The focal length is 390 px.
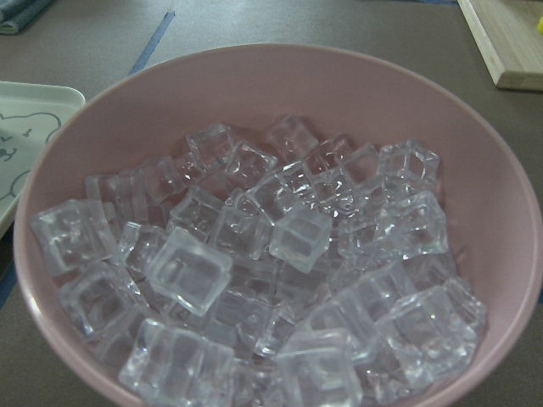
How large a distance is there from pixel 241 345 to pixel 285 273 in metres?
0.044

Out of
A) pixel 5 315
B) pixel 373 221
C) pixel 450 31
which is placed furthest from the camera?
pixel 450 31

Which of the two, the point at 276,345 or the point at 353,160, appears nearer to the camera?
the point at 276,345

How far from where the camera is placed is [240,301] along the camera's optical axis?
0.165 m

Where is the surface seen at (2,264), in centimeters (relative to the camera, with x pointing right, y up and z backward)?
(-16.7, -3.6, -24.3)

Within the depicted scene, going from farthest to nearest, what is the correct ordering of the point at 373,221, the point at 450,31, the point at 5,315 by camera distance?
1. the point at 450,31
2. the point at 5,315
3. the point at 373,221

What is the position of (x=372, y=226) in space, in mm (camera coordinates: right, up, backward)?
(50, -10, -196)

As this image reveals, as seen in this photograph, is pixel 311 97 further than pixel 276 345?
Yes

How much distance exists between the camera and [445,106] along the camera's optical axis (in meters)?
0.197

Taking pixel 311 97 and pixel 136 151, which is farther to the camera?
pixel 311 97

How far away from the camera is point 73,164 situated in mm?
181

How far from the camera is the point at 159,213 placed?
0.207 metres

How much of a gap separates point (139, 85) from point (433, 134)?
0.157m

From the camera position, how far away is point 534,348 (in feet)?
0.696

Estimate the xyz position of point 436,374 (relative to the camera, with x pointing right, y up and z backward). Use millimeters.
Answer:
(55, -56, -131)

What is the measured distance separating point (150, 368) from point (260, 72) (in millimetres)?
174

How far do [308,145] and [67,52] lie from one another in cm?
30.8

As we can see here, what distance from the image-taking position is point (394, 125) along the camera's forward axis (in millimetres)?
223

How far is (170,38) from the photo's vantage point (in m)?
0.426

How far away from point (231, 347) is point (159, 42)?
363 mm

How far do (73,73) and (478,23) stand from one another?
42.0 cm

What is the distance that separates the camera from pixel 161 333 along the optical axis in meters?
0.125

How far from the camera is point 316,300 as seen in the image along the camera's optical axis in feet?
0.599
